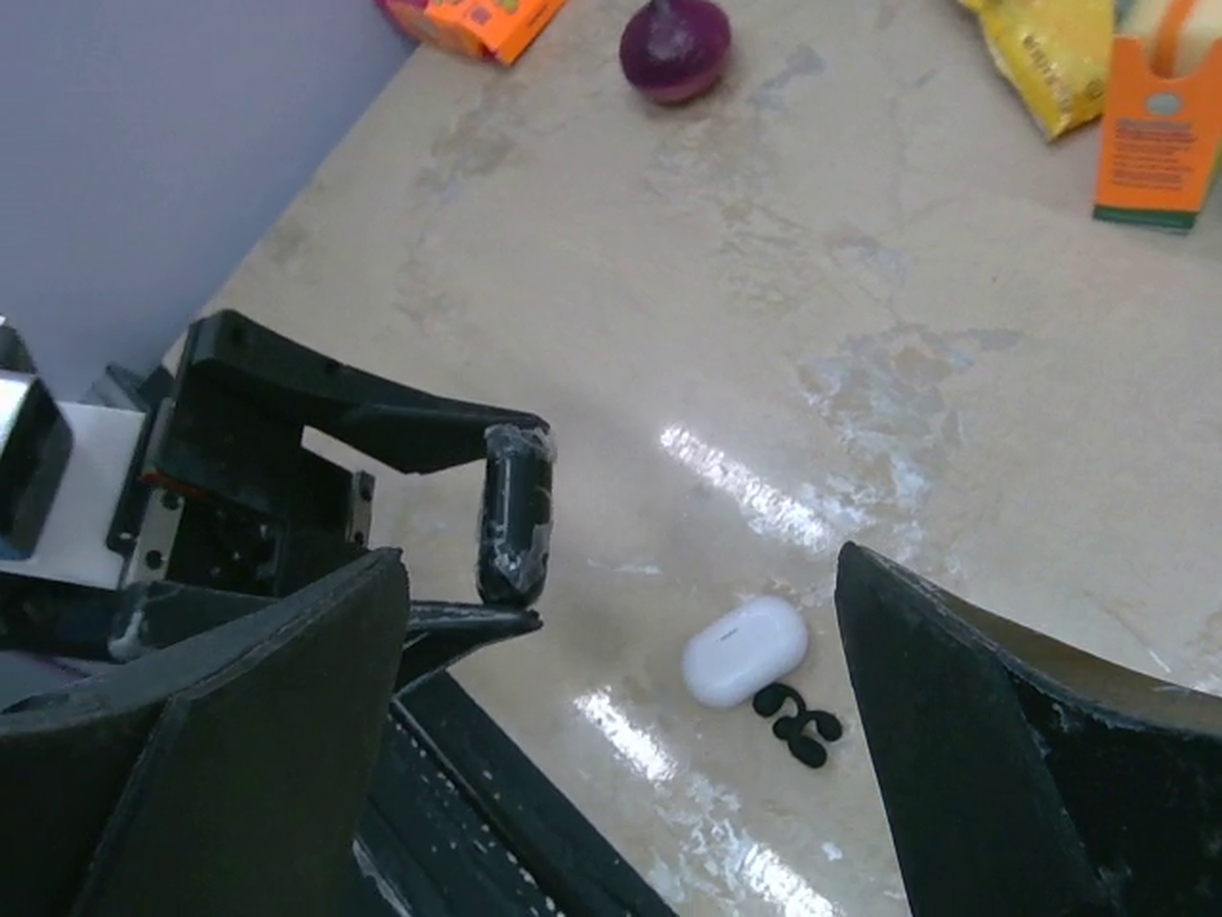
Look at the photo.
Q1. Estimate the camera's range to the white pill-shaped charging case at pixel column 749, row 648.
A1. approx. 36.3 centimetres

Q2. is the white pill-shaped charging case at pixel column 749, row 648 thinner than 7.6 centimetres across
True or false?
A2. true

Q3. How long is the white pill-shaped charging case at pixel column 749, row 648, measured along its longest visible side?
A3. approx. 6.6 centimetres

